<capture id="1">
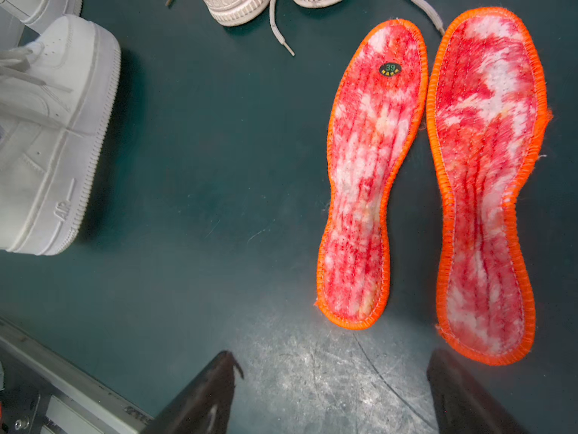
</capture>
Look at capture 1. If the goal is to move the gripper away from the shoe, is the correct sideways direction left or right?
Right
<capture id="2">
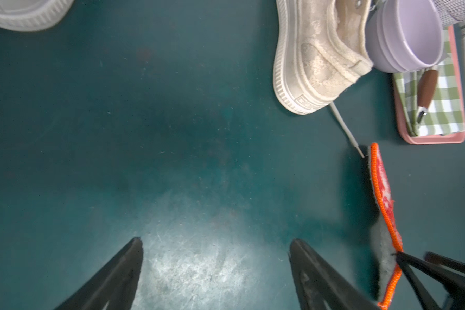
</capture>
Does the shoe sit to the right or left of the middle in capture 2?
Right
